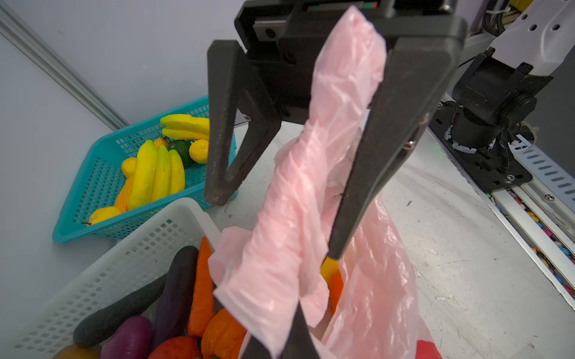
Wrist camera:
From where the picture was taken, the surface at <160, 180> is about 40 cm away.
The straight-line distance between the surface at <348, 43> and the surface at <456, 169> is 42 cm.
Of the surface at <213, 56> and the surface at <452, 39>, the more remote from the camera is the surface at <213, 56>.
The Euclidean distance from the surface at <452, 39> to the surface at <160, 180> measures 45 cm.
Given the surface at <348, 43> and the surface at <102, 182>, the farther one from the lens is the surface at <102, 182>.
